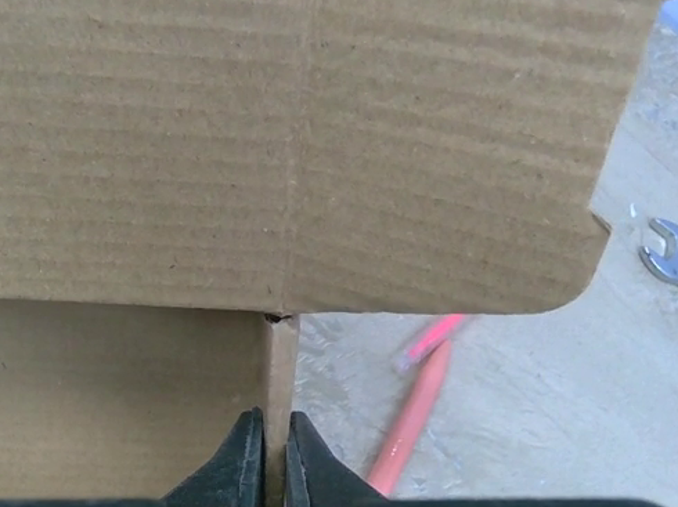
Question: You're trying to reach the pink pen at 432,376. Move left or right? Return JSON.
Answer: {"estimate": "right"}

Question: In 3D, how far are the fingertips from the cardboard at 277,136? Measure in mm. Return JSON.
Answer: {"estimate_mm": 80}

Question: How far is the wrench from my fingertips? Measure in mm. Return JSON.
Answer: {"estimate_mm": 290}

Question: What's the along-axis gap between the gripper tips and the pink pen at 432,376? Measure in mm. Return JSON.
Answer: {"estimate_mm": 80}

